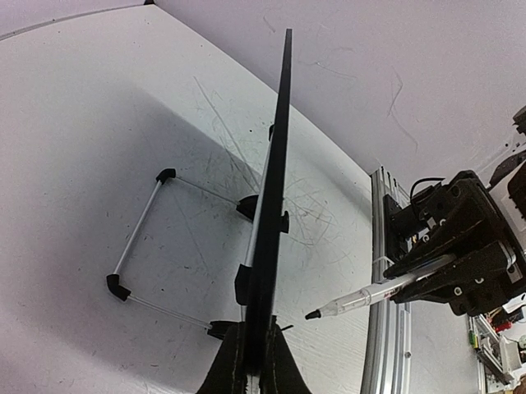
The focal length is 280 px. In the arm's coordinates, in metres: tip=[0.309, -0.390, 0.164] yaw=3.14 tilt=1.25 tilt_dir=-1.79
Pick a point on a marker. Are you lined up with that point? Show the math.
Marker: at (373, 293)
Going straight down, the gripper lands at: (152, 363)
Offset right in the image ~ 0.062 m
Offset up in the image ~ 0.022 m
Image right, in the arm's axes = (cos(yaw), sin(yaw)) = (cos(3.14), sin(3.14)) = (-1.000, 0.002)
Image up, in the arm's axes = (-sin(yaw), cos(yaw)) = (-0.002, -1.000)
Move = offset right * image right + offset up * image up = 0.062 * (-1.000, 0.002) + 0.022 * (-0.002, -1.000) = (-0.062, -0.022) m
Target = tip + move = (0.309, -0.390) + (-0.062, -0.022) = (0.247, -0.412) m
Distance to move = sqrt((-0.062)**2 + (-0.022)**2) = 0.066 m
Lined up (within 0.02 m)? 0.066 >= 0.02, so no
